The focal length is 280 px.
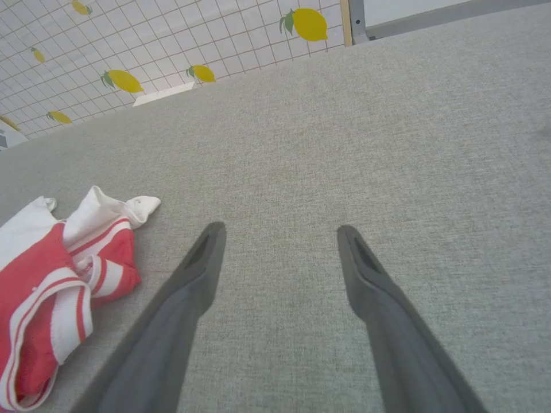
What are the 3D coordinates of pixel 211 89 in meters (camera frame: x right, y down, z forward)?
(-0.079, -0.147, 0.353)

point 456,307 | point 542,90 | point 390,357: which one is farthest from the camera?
point 542,90

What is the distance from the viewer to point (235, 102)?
0.31 m

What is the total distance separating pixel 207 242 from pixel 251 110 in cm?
22.2

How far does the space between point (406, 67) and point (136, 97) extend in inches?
35.76

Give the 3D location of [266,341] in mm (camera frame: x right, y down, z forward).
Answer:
(-4, 73, 155)

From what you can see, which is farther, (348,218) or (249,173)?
(249,173)

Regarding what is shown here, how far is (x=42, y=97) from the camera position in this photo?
933 mm

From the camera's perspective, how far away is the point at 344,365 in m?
0.14

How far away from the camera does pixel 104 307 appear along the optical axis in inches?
7.76

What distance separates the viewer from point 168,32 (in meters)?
0.76

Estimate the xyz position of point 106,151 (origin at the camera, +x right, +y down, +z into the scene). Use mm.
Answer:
(-193, -63, 321)

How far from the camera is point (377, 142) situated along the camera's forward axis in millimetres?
210

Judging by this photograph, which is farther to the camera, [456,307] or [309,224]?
[309,224]

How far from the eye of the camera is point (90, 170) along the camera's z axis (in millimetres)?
306

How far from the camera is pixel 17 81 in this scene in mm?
884

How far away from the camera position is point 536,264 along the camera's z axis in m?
0.14

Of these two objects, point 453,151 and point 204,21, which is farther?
point 204,21

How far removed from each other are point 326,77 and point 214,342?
25.8 cm

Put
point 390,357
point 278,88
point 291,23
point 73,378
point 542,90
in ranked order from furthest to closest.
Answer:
point 291,23 → point 278,88 → point 542,90 → point 73,378 → point 390,357

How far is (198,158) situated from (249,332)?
0.535 feet

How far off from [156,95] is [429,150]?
35.12 inches

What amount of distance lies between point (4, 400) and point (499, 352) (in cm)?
26.7
